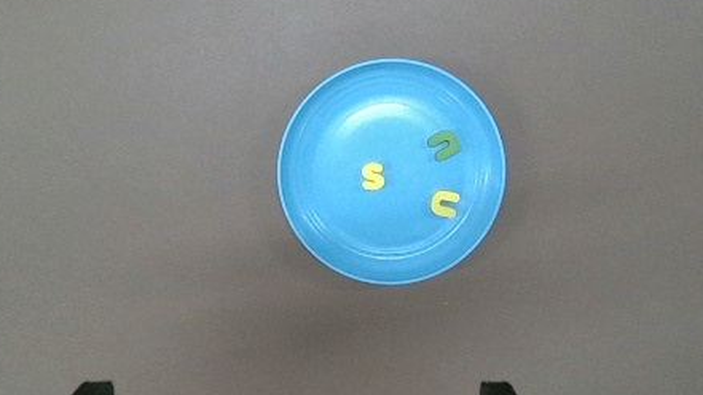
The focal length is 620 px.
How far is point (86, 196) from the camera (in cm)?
56.4
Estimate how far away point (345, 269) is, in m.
0.545
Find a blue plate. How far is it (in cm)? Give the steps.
Position in the image: (391, 166)
Edge pixels: (278, 172), (504, 172)
Span in the image = 504 - 278 = 226 px
True span ≈ 19.6 cm
Distance from the camera = focal length * true span / span in the image = 620 * 19.6 / 226 = 53.8 cm
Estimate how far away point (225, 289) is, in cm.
57.1
